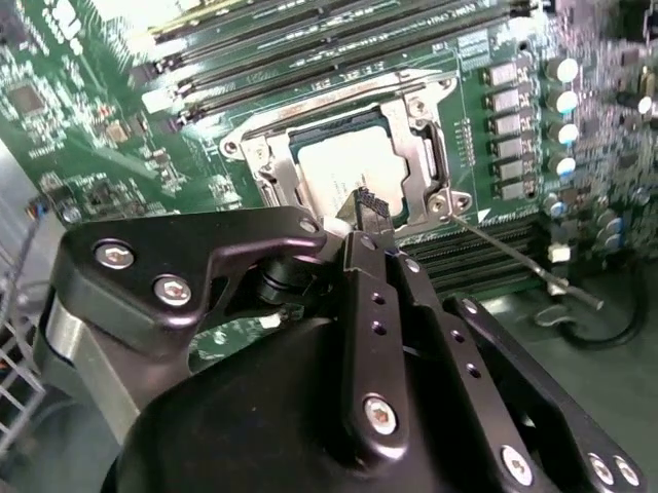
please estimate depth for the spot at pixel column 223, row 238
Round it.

0.09 meters

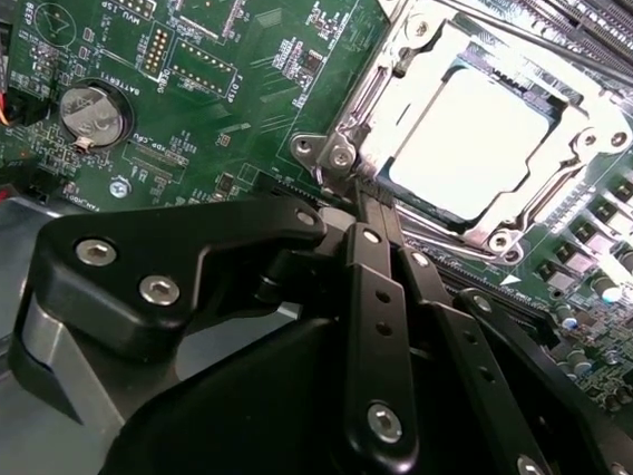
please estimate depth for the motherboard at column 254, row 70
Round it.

0.14 meters

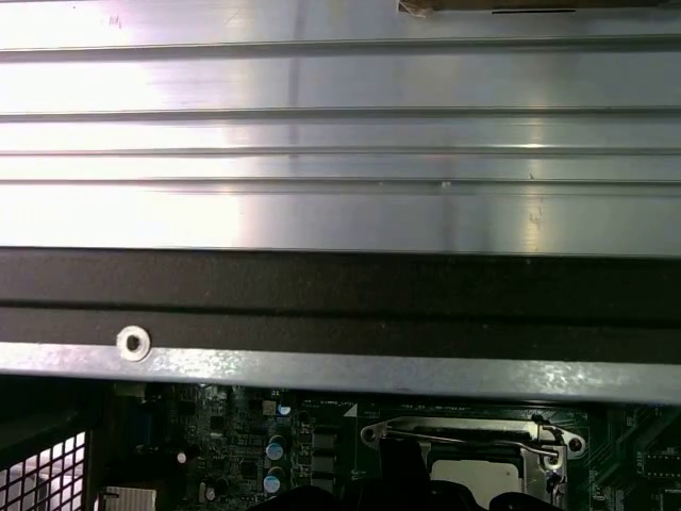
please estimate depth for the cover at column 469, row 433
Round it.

0.20 meters

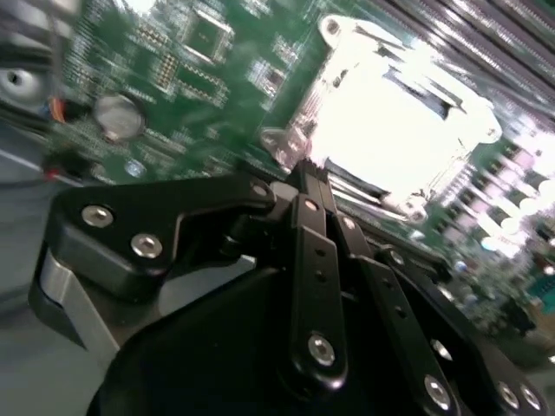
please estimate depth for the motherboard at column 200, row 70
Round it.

0.15 meters

